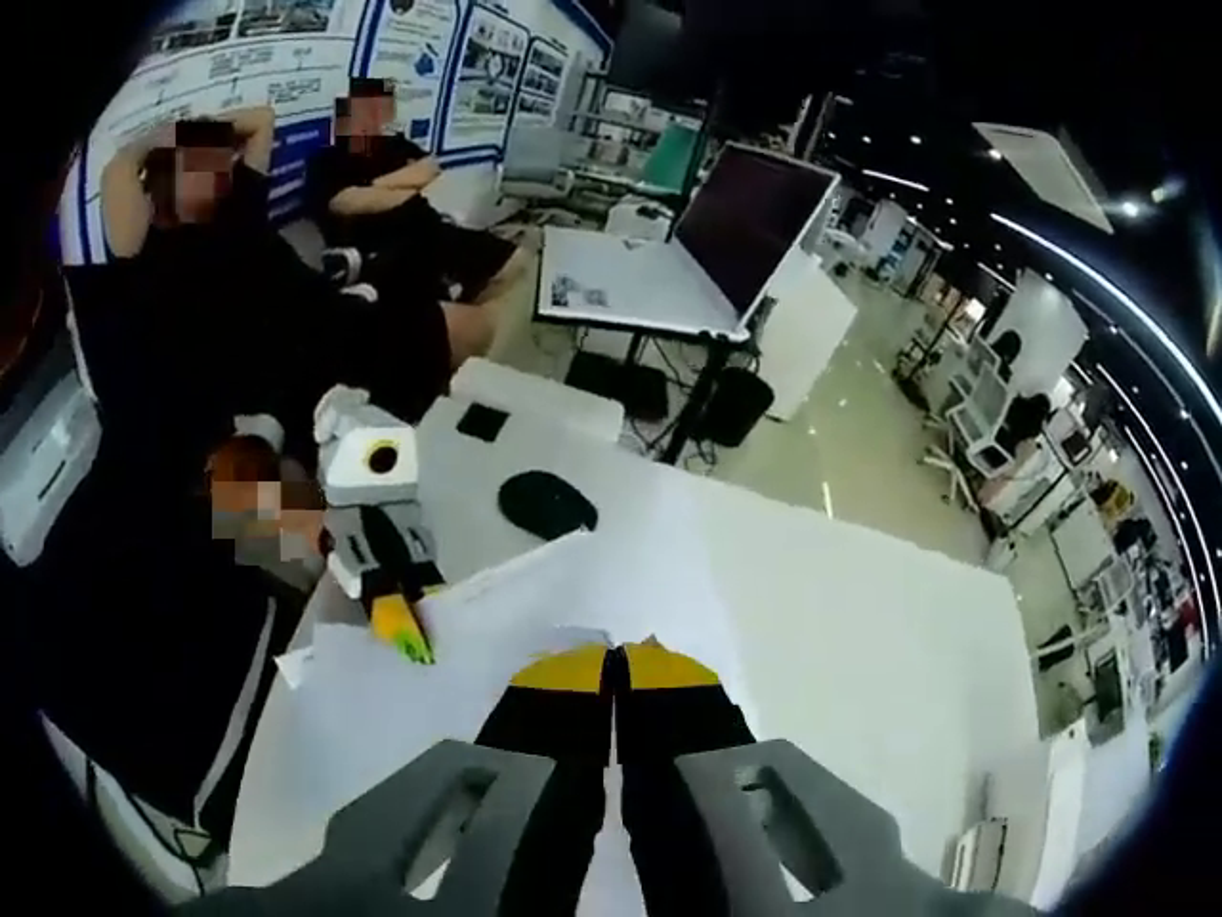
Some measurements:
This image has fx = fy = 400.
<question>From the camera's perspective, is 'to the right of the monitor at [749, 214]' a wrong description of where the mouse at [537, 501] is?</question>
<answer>Yes.</answer>
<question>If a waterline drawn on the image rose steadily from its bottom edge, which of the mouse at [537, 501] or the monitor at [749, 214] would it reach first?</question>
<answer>The mouse.</answer>
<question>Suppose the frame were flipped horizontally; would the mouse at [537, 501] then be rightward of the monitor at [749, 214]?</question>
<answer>Yes.</answer>
